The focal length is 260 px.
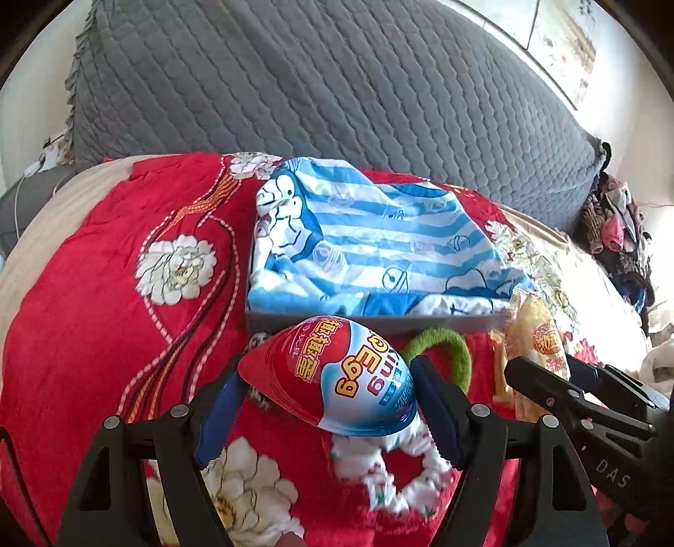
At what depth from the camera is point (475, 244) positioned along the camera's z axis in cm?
32.3

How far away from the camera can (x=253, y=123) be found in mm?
456

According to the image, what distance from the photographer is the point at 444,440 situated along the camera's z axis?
0.070m

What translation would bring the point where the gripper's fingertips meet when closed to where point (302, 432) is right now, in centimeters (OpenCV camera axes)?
(-2.2, 6.9, 3.5)

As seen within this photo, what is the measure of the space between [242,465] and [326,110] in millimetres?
610

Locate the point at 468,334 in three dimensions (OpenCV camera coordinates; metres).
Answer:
(0.149, 0.051, 0.257)

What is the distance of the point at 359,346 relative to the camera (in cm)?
9.3

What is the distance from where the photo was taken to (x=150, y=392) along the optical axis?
0.148 m

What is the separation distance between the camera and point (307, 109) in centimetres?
46.1

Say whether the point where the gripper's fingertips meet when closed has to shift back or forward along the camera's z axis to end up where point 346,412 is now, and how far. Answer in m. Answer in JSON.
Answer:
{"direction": "back", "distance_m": 0.045}

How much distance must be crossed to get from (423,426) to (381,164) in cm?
58.4

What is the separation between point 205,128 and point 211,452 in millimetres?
585

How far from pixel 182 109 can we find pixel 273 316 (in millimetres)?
520

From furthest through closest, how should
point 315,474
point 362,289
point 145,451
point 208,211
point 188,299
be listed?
1. point 208,211
2. point 362,289
3. point 188,299
4. point 315,474
5. point 145,451

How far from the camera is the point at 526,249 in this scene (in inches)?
16.45

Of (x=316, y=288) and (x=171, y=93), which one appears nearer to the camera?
(x=316, y=288)

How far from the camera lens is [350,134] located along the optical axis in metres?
0.518

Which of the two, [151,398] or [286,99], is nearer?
[151,398]

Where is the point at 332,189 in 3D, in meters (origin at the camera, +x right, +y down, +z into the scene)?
(-0.001, -0.133, 0.332)

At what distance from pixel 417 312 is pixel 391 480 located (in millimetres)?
141

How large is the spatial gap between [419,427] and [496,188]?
0.832 metres

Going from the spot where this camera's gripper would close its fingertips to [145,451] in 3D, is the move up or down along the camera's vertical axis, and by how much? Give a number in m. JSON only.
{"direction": "down", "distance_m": 0.018}

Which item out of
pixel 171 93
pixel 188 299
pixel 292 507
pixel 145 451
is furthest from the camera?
pixel 171 93

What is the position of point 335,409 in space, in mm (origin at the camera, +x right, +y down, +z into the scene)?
(1, 43, 86)

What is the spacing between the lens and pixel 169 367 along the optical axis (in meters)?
0.166

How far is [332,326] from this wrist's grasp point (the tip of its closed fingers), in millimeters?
37

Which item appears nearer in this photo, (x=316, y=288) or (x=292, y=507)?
(x=292, y=507)
